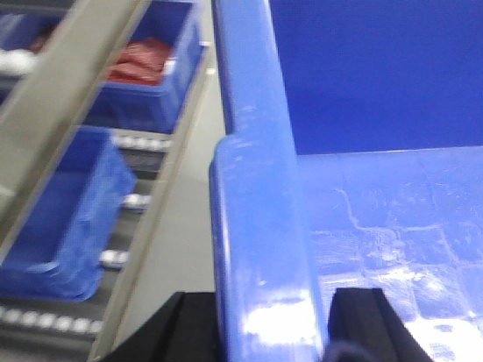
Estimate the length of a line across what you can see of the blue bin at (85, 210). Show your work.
True span ≈ 32.8 cm
Opposite edges: (36, 298), (118, 152)
Span in pixels = sqrt((118 - 36)^2 + (298 - 152)^2) = 167 px
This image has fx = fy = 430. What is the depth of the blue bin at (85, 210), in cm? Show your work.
Depth = focal length * true span / span in pixels = 430 * 32.8 / 167 = 84.5 cm
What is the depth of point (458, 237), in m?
0.293
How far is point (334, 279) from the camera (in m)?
0.285
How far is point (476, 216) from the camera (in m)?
0.305
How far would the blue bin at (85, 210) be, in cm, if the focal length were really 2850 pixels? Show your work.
Depth = focal length * true span / span in pixels = 2850 * 32.8 / 167 = 559.8 cm
